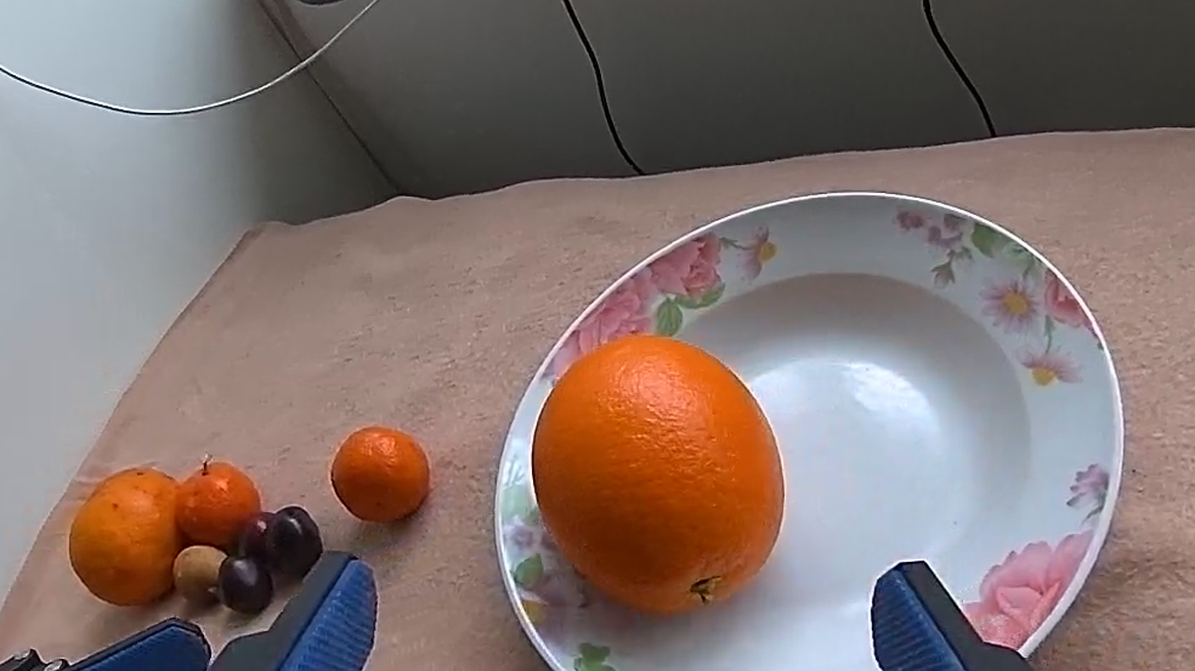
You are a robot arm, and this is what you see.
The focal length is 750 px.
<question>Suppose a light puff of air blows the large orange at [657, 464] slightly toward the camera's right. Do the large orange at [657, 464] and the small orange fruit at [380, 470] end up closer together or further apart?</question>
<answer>further apart</answer>
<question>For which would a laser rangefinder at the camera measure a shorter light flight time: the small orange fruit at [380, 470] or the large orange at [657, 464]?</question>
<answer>the large orange</answer>
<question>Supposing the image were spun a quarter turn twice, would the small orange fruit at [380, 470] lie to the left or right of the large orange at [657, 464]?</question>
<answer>right</answer>
